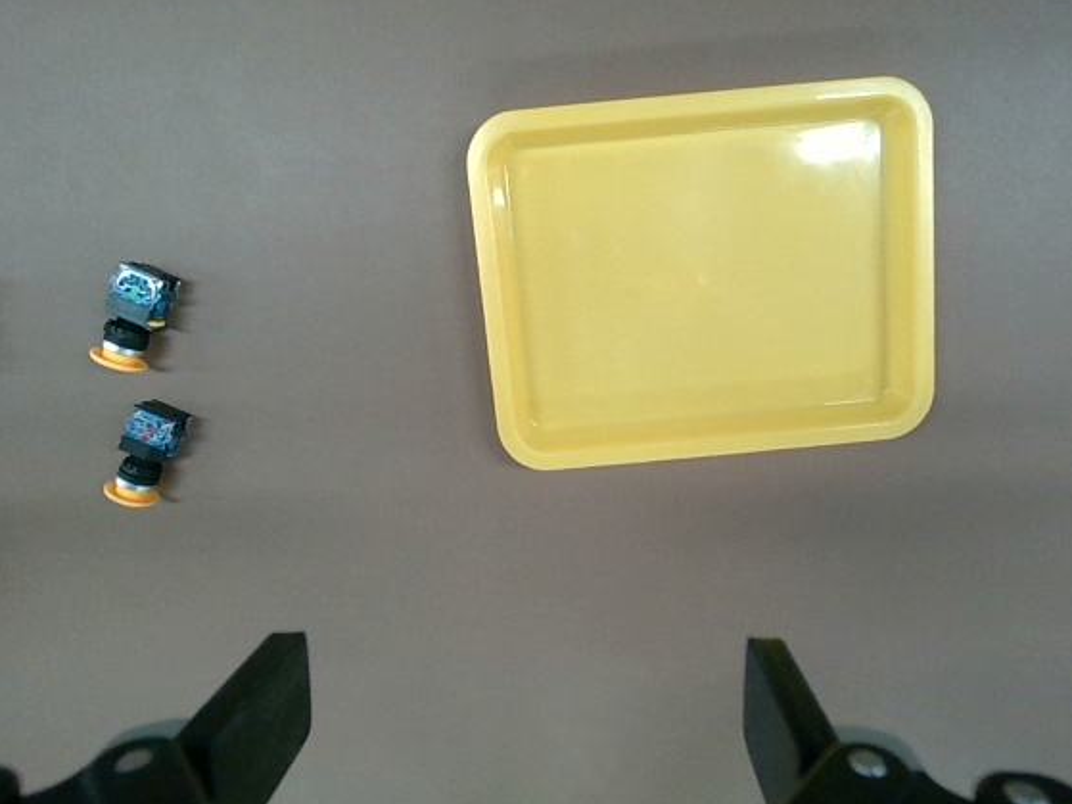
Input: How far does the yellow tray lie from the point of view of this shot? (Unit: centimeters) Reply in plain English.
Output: The camera depth at the yellow tray is 57 cm.
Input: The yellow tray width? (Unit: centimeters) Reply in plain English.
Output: The yellow tray is roughly 34 cm across.
